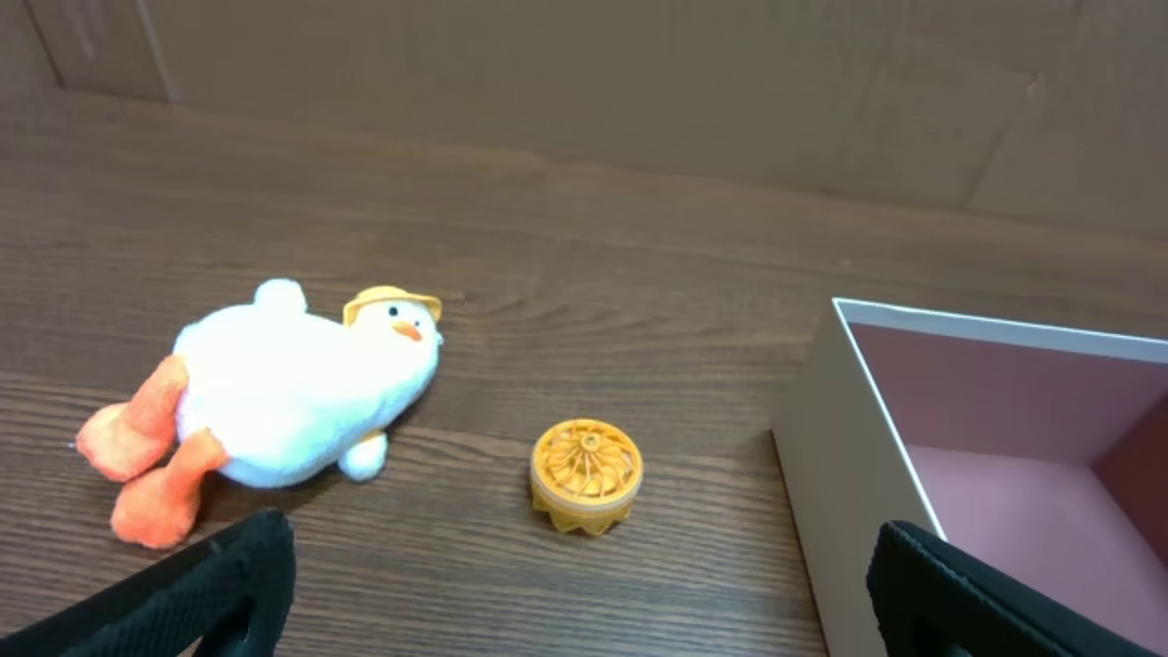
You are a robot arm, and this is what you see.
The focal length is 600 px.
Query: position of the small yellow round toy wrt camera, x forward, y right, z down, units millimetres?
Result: 275, 0, 59
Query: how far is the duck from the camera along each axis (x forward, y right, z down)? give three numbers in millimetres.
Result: 235, -123, 24
